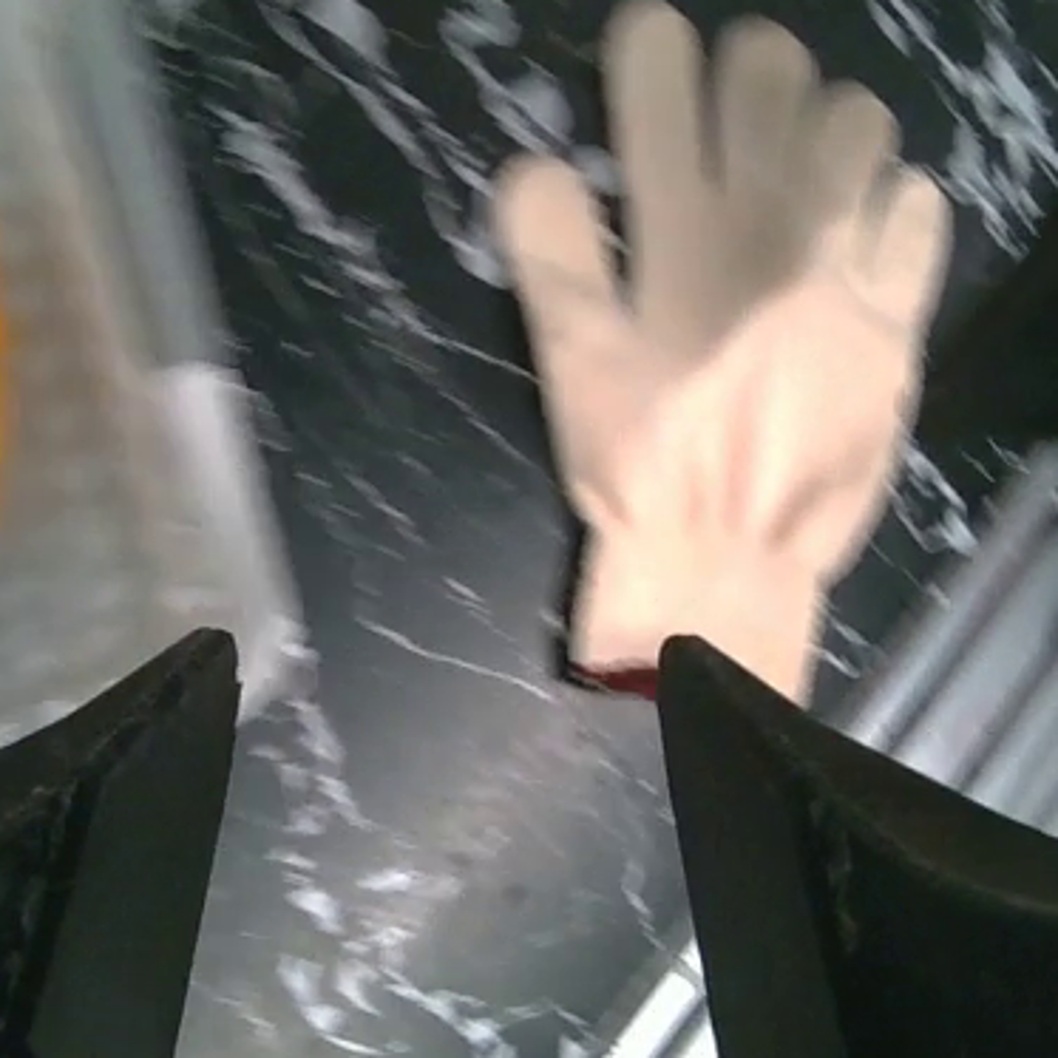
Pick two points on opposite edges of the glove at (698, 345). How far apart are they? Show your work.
Physical size ~ 21.8 cm
Edge pixels: (635, 688), (759, 21)
Apparent size = sqrt((759 - 635)**2 + (688 - 21)**2) = 678 px
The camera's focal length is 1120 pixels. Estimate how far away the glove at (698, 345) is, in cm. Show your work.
Depth = focal length * physical size / apparent size = 1120 * 21.8 / 678 = 36.0 cm
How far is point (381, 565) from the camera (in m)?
0.30
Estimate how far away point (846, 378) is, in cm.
35.3
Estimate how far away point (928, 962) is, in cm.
6.1
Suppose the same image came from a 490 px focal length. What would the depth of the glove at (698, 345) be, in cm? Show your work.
Depth = focal length * physical size / apparent size = 490 * 21.8 / 678 = 15.8 cm
